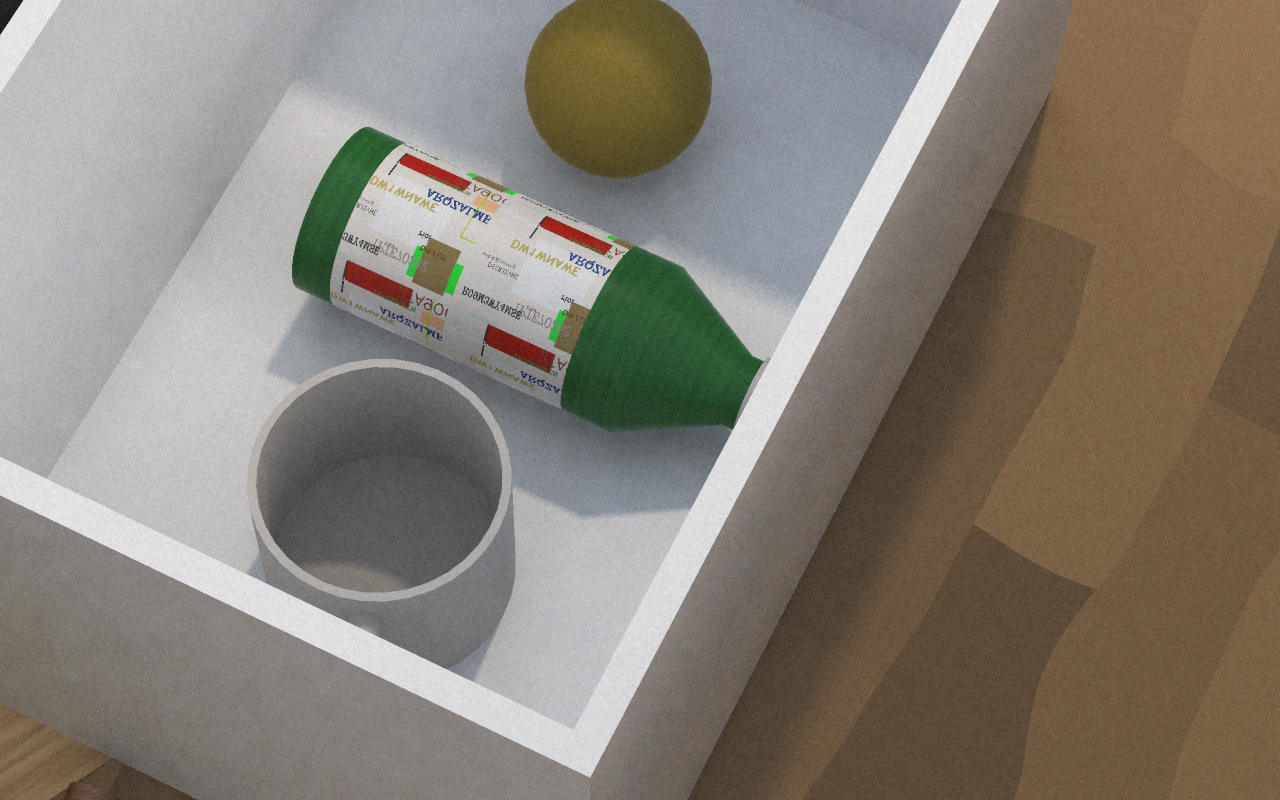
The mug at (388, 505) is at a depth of 119 centimetres.
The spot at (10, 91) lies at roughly 102 centimetres from the camera.
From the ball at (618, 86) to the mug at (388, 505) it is 17 centimetres.
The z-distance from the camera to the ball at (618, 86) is 120 centimetres.
